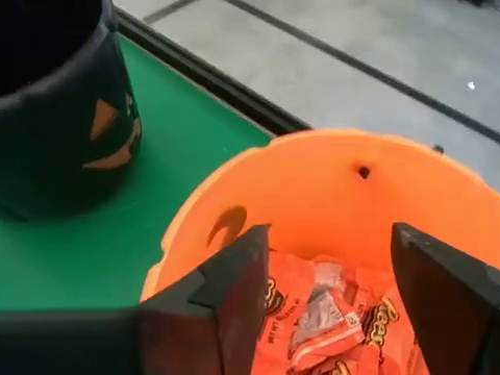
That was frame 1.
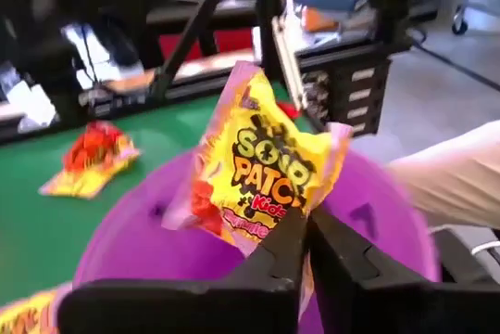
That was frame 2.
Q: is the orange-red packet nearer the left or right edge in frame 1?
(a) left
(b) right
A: b
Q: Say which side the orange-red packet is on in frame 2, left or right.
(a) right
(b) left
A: b
